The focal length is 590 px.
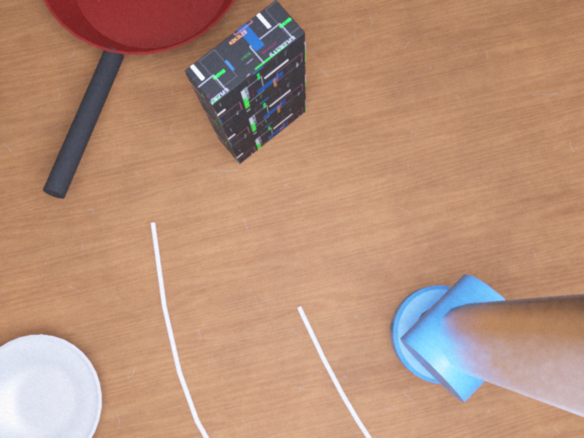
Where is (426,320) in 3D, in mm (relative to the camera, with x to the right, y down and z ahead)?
(114, 86, 499)

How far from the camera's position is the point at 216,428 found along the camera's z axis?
0.61m

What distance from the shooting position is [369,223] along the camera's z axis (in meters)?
0.64

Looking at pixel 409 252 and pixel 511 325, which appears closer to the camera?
pixel 511 325

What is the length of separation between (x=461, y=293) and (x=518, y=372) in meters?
0.20

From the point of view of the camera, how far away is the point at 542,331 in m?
0.27

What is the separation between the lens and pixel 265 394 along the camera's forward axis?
0.62m

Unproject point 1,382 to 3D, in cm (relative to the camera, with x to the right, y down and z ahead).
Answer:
(-30.2, 16.9, 61.3)

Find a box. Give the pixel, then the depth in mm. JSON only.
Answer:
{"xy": [253, 81], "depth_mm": 487}

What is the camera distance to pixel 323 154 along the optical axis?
0.66m

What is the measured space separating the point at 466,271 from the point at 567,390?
39.1 cm

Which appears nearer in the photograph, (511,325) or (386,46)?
(511,325)

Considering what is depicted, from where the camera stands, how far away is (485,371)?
372 millimetres

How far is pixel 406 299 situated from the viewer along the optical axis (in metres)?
0.60

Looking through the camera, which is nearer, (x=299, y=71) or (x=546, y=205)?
(x=299, y=71)

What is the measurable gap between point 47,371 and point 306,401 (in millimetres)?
275

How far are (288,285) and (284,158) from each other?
141 mm

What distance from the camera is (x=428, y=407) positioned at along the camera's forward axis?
0.61 metres
